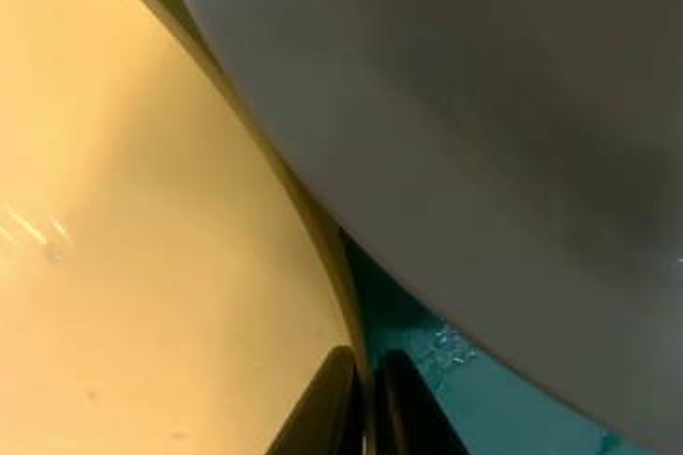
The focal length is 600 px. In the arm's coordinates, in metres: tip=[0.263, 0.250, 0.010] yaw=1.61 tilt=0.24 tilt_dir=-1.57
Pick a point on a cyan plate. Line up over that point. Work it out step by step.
Cyan plate: pixel (611, 89)
Going straight down, the gripper lands at: (386, 320)
Gap right in the image ≈ 0.031 m
Gap up in the image ≈ 0.046 m
Image right, in the arm's axes = (cos(yaw), sin(yaw)) = (cos(1.61), sin(1.61)) = (-0.039, 0.999)
Image up, in the arm's axes = (-sin(yaw), cos(yaw)) = (-0.999, -0.039)
Move = gap right · image right + gap up · image up = 0.031 · (-0.039, 0.999) + 0.046 · (-0.999, -0.039) = (-0.047, 0.029) m
Target = tip + move = (0.263, 0.250) + (-0.047, 0.029) = (0.216, 0.279) m
Length of the move = √((-0.047)² + 0.029²) = 0.055 m
Lined up already (within 0.02 m)? 0.055 ≥ 0.02, so no
